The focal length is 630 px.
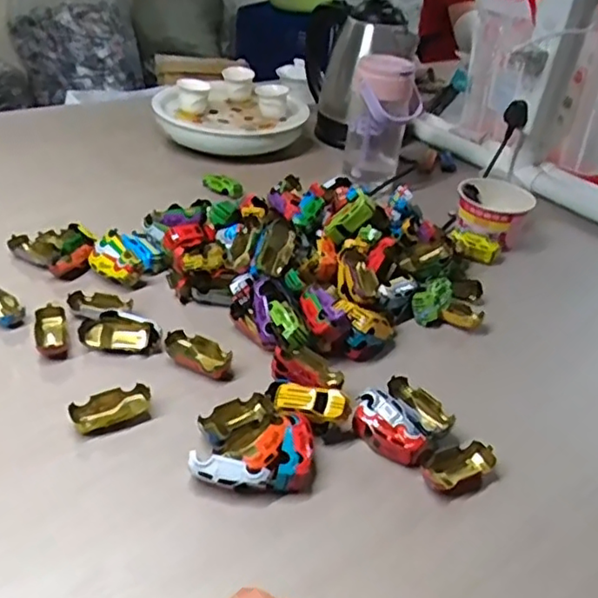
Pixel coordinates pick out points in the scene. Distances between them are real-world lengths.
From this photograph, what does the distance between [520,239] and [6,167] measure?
26.88 inches

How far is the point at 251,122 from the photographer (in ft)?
3.309

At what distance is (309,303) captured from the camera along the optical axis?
1.974 feet

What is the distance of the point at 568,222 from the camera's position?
837mm

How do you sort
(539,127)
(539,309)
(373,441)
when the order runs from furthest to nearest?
(539,127) > (539,309) > (373,441)

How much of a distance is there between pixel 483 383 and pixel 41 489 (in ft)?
1.476

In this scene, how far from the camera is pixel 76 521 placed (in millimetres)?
442

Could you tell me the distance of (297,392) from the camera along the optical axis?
0.524 meters

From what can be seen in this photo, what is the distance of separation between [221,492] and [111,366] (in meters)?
0.172

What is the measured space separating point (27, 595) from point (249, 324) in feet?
1.012

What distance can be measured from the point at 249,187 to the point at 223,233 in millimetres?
227

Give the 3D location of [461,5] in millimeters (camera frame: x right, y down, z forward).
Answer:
(426, -772, 1653)

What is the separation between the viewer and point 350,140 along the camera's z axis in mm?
910

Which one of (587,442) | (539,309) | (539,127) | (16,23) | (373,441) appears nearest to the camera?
(373,441)

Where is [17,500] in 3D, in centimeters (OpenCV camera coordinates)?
(-20.1, 14.4, 45.0)

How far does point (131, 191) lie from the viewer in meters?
0.853

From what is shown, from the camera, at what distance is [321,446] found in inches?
20.37

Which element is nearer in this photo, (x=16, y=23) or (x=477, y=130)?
(x=477, y=130)

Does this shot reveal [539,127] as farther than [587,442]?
Yes

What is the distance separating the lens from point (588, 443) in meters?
0.655

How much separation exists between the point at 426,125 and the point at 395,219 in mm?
392

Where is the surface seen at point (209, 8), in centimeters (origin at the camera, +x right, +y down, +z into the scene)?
(-34.1, -110.1, 238.0)

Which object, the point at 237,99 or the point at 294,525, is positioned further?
the point at 237,99
